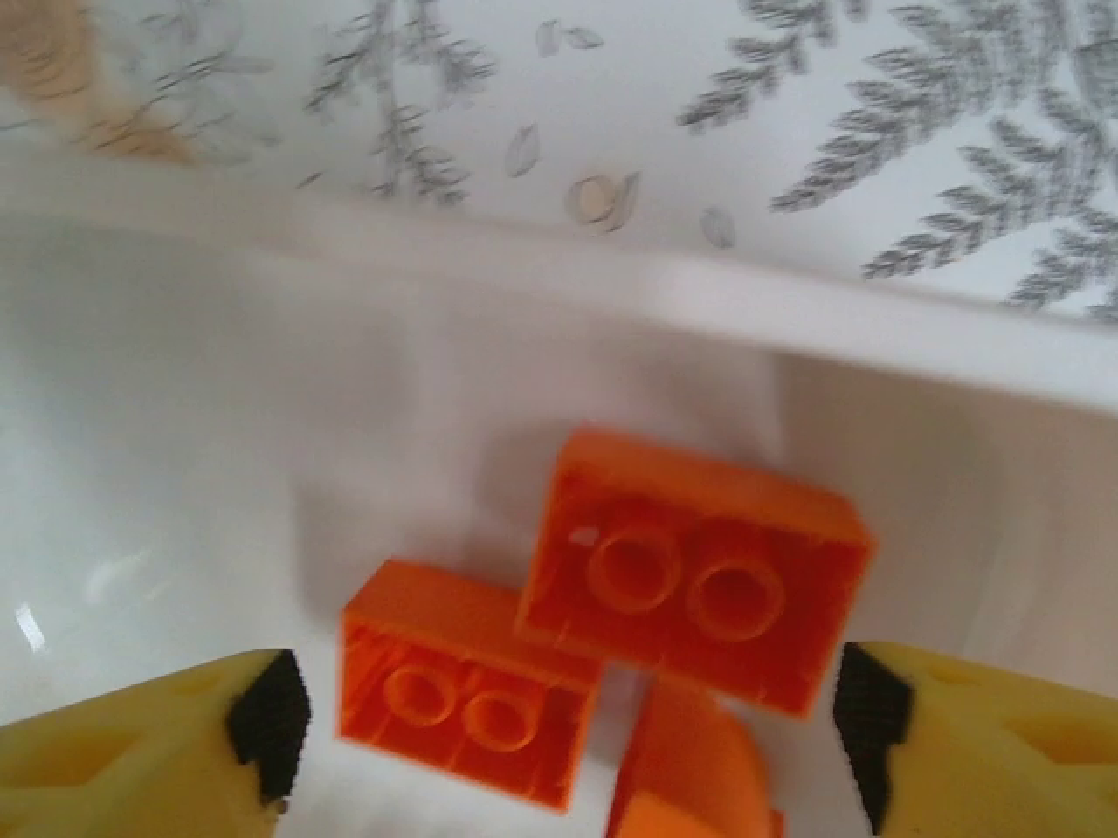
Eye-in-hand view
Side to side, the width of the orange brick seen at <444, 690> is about 4.7 cm.
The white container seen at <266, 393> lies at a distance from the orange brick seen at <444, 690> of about 6.9 cm.
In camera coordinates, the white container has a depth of 14.0 cm.
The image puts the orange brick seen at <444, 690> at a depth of 12.3 cm.
